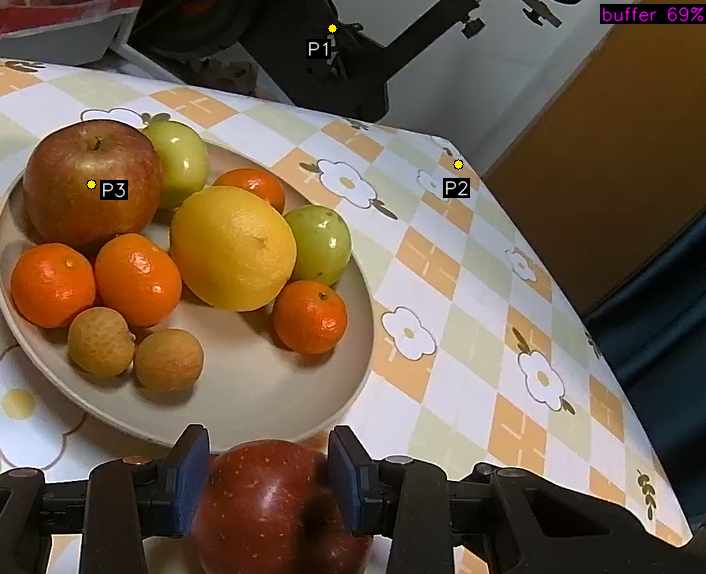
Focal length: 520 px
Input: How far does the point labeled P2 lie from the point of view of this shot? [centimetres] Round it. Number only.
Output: 60
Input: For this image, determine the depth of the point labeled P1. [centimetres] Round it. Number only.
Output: 96
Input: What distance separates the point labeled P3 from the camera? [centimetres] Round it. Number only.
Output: 19
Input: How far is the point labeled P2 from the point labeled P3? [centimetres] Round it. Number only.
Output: 48
